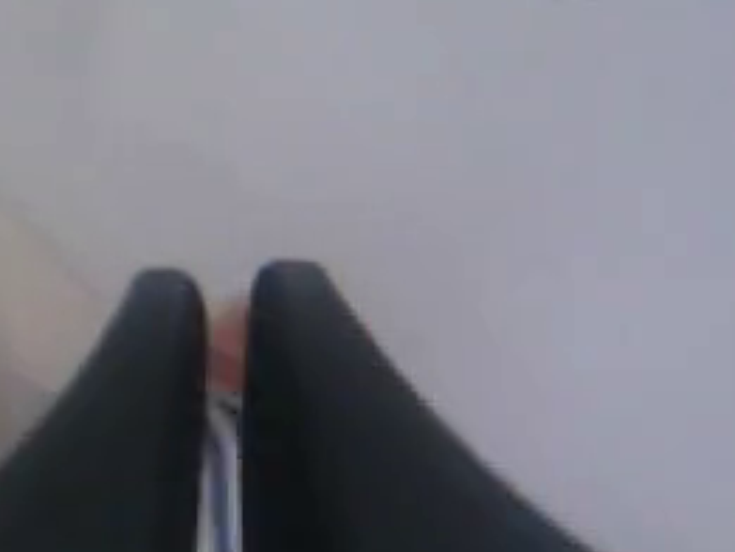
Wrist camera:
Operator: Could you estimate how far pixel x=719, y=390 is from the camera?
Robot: About 727 mm.
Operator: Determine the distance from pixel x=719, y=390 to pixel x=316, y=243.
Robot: About 211 mm.
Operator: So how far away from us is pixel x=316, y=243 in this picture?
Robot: About 706 mm.
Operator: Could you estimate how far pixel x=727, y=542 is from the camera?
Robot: About 769 mm.
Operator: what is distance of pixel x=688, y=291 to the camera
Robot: About 702 mm.
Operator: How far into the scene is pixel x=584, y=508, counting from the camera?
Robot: About 761 mm.
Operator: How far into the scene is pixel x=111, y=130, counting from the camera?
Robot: About 689 mm.
